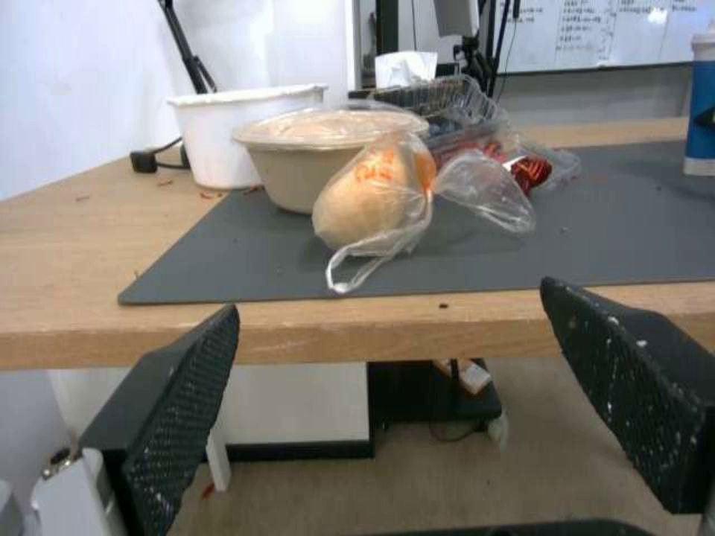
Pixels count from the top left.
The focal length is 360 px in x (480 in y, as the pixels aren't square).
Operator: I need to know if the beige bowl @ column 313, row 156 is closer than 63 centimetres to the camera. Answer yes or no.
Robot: yes
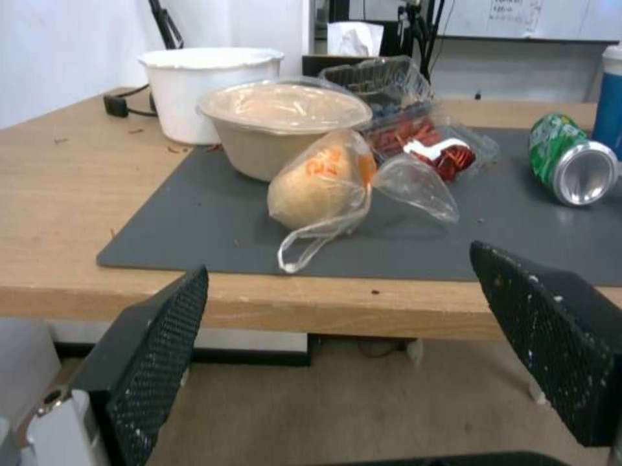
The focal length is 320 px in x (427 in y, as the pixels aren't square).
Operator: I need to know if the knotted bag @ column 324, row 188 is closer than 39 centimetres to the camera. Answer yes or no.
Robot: yes
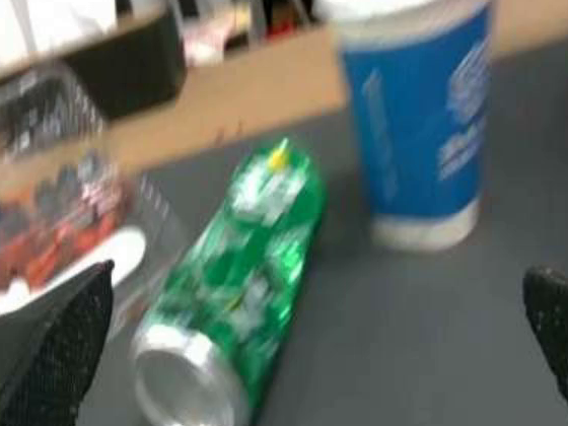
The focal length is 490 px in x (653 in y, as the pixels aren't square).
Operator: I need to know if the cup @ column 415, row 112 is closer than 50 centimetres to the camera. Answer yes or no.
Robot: yes
